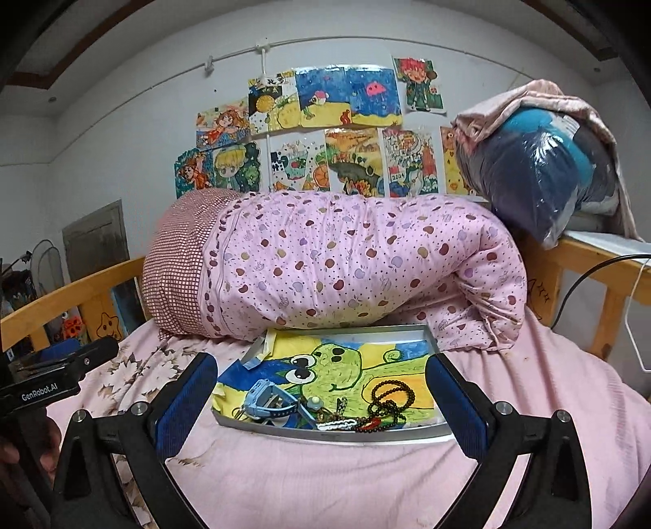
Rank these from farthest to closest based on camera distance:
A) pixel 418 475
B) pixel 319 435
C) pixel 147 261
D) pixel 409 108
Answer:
pixel 409 108
pixel 147 261
pixel 319 435
pixel 418 475

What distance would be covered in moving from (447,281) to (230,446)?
0.492 m

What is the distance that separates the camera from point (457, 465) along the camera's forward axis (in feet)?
0.664

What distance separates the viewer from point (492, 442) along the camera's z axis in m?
0.050

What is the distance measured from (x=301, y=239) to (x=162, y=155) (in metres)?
1.190

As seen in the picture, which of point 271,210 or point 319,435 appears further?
point 271,210

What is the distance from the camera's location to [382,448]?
0.262 meters

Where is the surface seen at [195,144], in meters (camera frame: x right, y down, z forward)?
(-0.657, -0.732, 1.045)

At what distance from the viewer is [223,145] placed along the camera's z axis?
1.049 m

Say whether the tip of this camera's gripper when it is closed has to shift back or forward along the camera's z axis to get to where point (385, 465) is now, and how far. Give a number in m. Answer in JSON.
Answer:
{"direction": "forward", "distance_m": 0.106}

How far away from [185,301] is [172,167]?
3.333ft

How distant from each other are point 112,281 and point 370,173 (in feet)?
3.654

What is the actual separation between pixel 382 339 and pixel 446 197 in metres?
0.366

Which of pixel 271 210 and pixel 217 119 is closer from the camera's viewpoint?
pixel 271 210

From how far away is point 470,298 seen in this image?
0.432 meters

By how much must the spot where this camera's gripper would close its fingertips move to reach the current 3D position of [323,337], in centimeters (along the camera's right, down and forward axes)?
(0.3, 7.6, 38.5)

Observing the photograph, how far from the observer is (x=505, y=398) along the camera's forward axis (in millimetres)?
269

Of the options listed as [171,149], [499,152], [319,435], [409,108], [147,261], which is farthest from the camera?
[171,149]

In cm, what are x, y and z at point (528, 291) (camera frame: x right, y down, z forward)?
(49.6, 1.8, 44.6)

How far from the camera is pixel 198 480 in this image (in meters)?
0.214

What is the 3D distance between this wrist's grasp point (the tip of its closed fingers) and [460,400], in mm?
75

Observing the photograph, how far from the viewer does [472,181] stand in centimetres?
62.7

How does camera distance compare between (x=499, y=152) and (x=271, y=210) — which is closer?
(x=499, y=152)

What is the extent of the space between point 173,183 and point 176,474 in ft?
4.405

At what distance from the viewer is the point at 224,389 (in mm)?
362

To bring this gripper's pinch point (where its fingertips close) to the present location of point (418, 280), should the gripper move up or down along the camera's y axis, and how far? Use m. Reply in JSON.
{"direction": "up", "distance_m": 0.041}

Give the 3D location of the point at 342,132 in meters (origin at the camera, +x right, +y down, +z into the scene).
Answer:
(0.100, -0.713, 1.024)
